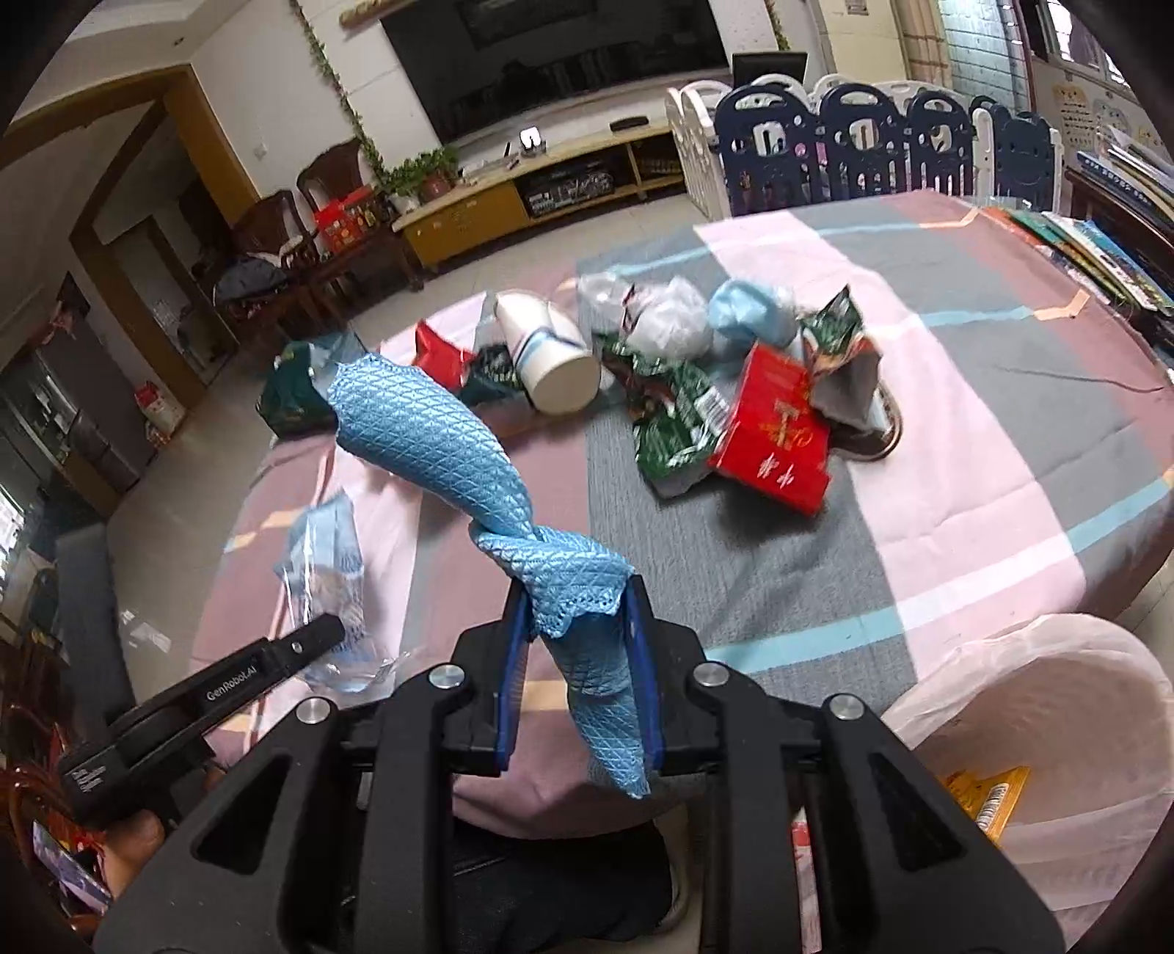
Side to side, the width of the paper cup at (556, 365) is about 5.0 centimeters.
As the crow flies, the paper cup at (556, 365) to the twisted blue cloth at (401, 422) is 20.0 centimeters.
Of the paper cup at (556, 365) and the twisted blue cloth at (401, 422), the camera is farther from the paper cup.
